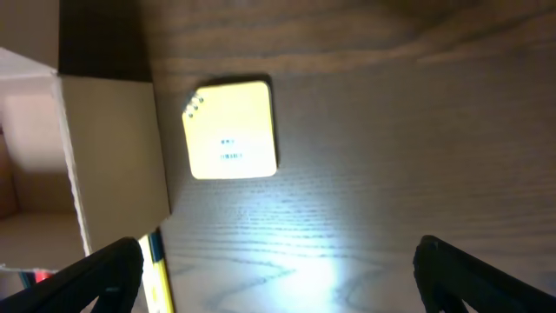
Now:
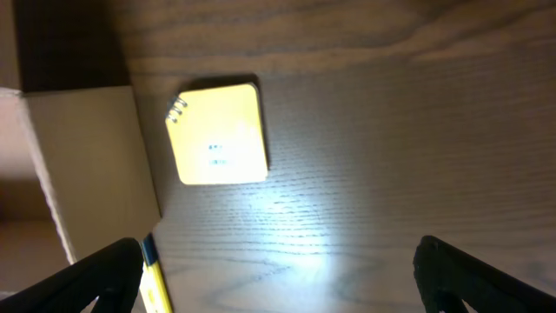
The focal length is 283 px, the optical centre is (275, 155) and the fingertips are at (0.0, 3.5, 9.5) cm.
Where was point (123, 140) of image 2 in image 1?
[142, 132]
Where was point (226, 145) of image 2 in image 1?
[238, 139]
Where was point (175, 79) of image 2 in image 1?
[194, 78]
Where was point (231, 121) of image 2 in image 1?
[244, 116]
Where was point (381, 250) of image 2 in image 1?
[387, 254]
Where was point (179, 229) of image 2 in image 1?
[187, 226]
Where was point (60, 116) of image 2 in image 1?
[88, 99]
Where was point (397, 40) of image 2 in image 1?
[402, 43]
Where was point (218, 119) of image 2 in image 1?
[231, 114]
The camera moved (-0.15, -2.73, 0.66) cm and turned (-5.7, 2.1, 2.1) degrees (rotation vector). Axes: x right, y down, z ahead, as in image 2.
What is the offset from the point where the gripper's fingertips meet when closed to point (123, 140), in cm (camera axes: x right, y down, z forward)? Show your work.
Same point in image 1: (142, 132)
Lens distortion: small
Corrected for the turn = (142, 132) rotated by (5.7, -2.1, -2.1) degrees = (126, 108)
Shift in y = 108 - 140 = -32 px
Pixels from centre = 108 - 155 = -47 px
Depth = (focal length · move down - pixels from centre · move ahead) / shift = (283 · (-2.73) - (-47) · 0.66) / (-32) = (-772.59 - (-31.02)) / (-32) = -741.57 / (-32) = 23.2 cm
Right of the camera = (x - centre x) · depth / focal length = (123 - 275) · 23.2 / 283 = -12.5 cm
Down from the camera = (y - centre y) · depth / focal length = (140 - 155) · 23.2 / 283 = -1.2 cm
From the fingertips = (right, down, depth) - fingertips = (-12.5, -1.2, 23.2) - (0.0, 3.5, 9.5) = (-12.5, -4.7, 13.7) cm
Between the fingers? no
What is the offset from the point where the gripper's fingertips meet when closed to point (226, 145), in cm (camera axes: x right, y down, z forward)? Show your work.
Same point in image 1: (238, 139)
Lens distortion: small
Corrected for the turn = (238, 139) rotated by (5.7, -2.1, -2.1) degrees = (226, 112)
Shift in y = 112 - 145 = -33 px
Pixels from centre = 112 - 155 = -43 px
Depth = (focal length · move down - pixels from centre · move ahead) / shift = (283 · (-2.73) - (-43) · 0.66) / (-33) = (-772.59 - (-28.38)) / (-33) = -744.21 / (-33) = 22.6 cm
Right of the camera = (x - centre x) · depth / focal length = (226 - 275) · 22.6 / 283 = -3.9 cm
Down from the camera = (y - centre y) · depth / focal length = (145 - 155) · 22.6 / 283 = -0.8 cm
From the fingertips = (right, down, depth) - fingertips = (-3.9, -0.8, 22.6) - (0.0, 3.5, 9.5) = (-3.9, -4.3, 13.1) cm
Between the fingers? no
